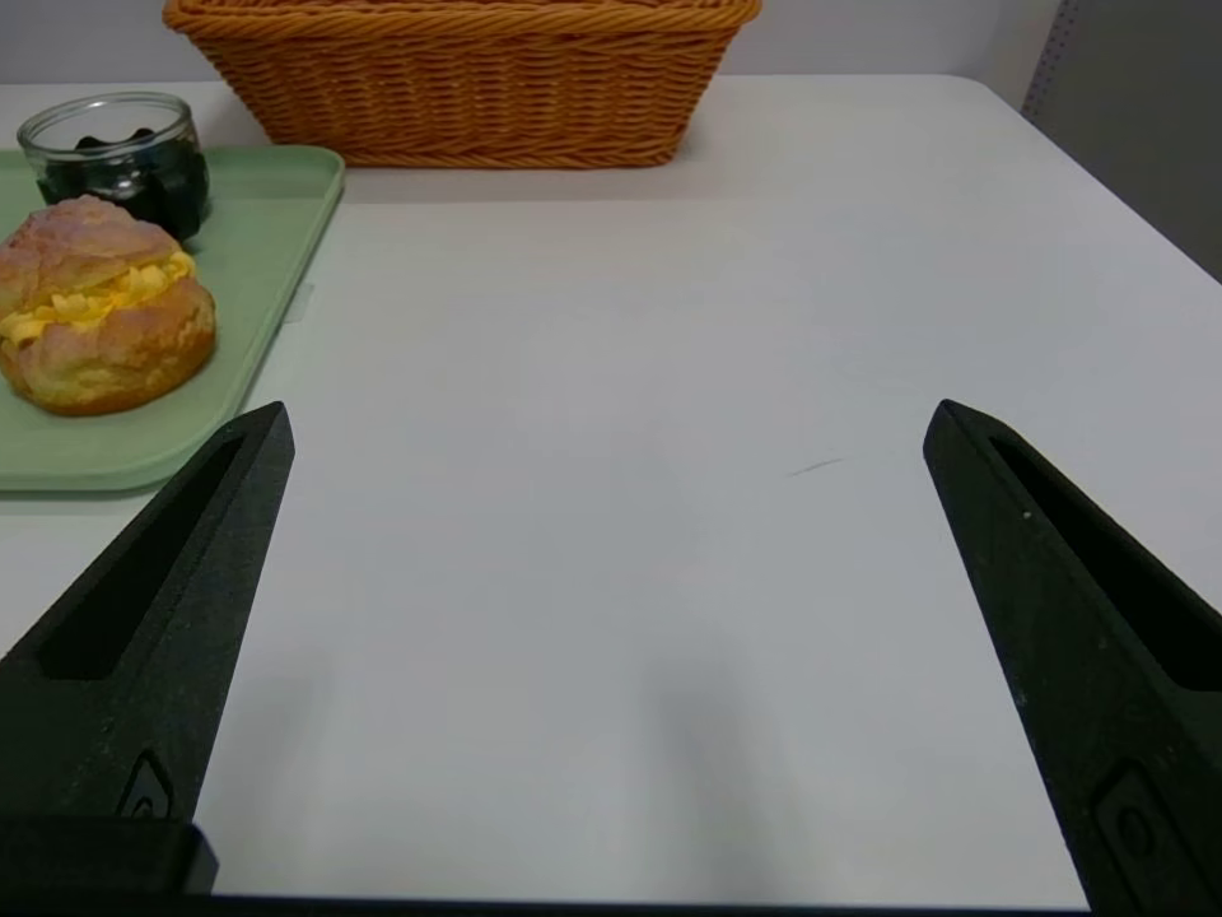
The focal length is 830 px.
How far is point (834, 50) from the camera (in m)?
0.563
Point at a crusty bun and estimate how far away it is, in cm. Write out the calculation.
Position in the image: (96, 301)
Edge pixels: (50, 207), (137, 406)
Apparent size = sqrt((137 - 50)**2 + (406 - 207)**2) = 217 px
Physical size ~ 7.4 cm
Distance = focal length * physical size / apparent size = 830 * 7.4 / 217 = 28.3 cm
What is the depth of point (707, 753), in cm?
19.5
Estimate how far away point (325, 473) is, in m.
0.268
